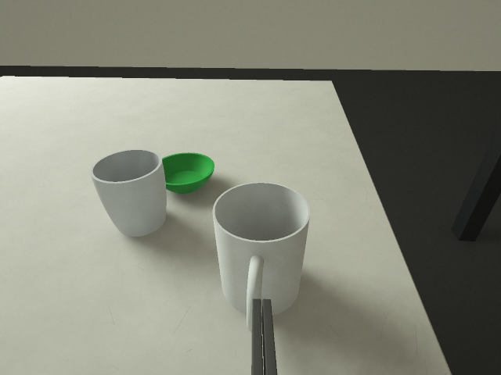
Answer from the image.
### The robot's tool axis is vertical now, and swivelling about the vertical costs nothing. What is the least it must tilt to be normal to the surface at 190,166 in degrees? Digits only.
50

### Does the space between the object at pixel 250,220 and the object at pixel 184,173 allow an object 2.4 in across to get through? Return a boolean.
true

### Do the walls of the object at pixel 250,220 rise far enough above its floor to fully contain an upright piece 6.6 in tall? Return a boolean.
false

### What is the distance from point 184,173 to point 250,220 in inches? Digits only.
7.5

